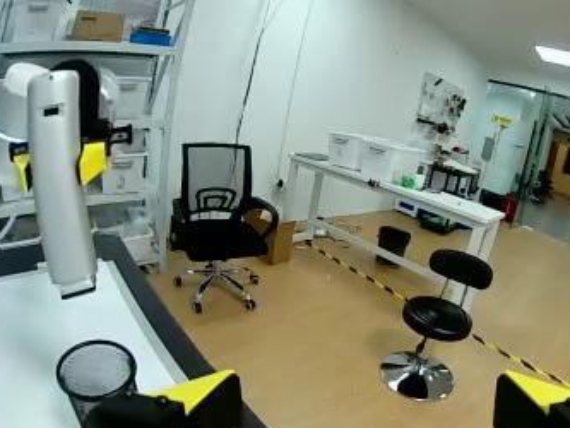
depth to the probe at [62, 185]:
0.25 metres
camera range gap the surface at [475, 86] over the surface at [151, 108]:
2.72 metres
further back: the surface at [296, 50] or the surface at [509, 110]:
the surface at [509, 110]
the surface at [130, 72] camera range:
2.08 metres
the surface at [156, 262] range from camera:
2.24 metres
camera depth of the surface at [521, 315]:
2.18 metres
